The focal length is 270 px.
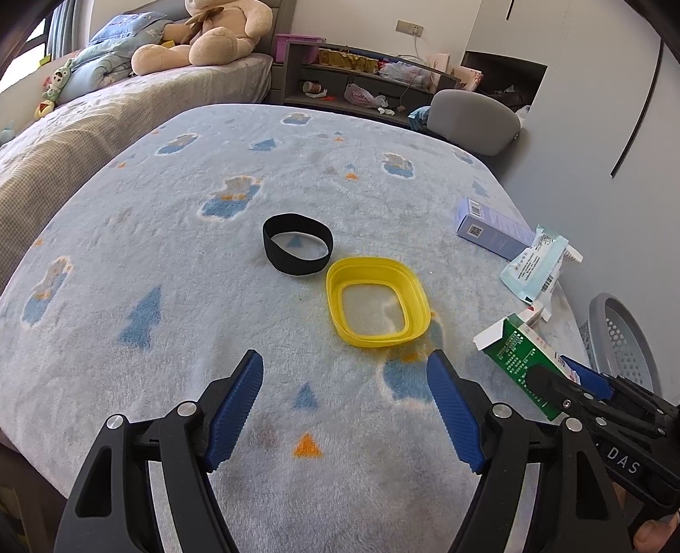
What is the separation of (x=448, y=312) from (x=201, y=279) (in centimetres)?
20.0

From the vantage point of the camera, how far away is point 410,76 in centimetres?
122.5

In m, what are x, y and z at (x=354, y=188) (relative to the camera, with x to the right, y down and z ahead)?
(0.017, -0.105, 0.310)

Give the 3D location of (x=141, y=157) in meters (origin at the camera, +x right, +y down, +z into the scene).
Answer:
(-0.305, -0.188, 0.305)

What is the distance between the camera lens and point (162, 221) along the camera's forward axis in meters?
0.222

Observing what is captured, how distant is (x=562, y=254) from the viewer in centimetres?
22.3

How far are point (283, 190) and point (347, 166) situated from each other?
0.110m

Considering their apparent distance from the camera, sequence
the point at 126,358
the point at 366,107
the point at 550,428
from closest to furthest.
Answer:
the point at 550,428 < the point at 126,358 < the point at 366,107

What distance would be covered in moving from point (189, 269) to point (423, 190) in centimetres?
30.0

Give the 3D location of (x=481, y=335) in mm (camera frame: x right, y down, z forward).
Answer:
(98, 40, 166)

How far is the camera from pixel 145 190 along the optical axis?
25.1 centimetres

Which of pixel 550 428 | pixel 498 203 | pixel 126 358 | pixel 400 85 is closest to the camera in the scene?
pixel 550 428

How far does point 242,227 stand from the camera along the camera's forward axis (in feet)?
0.765

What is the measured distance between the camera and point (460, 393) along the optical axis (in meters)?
0.080

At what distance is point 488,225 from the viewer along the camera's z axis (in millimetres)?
264

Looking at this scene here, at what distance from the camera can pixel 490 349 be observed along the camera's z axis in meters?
0.163

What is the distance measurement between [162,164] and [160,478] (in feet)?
1.191

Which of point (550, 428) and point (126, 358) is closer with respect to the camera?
point (550, 428)

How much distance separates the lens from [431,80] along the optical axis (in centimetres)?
122.5

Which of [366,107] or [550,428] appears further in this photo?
[366,107]

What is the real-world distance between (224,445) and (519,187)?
1075 mm

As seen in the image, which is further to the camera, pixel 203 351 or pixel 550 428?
pixel 203 351

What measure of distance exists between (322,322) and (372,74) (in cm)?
167.5
